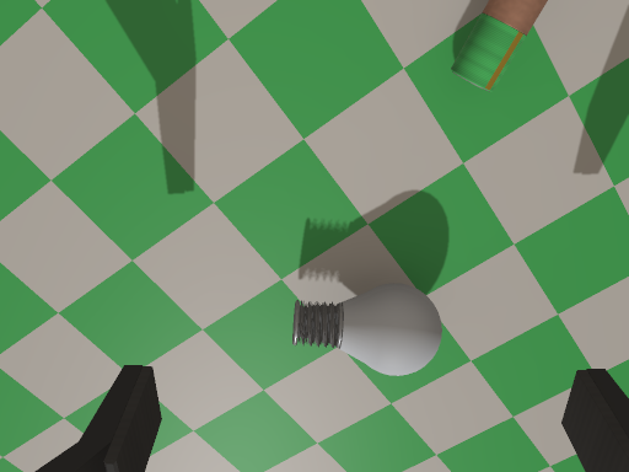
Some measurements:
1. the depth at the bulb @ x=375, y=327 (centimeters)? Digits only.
13.4
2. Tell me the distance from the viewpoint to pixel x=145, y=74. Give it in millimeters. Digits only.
125
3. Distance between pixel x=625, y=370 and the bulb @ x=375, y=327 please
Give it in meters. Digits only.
0.088
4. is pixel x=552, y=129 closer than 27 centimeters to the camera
yes
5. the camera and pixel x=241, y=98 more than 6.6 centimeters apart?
yes
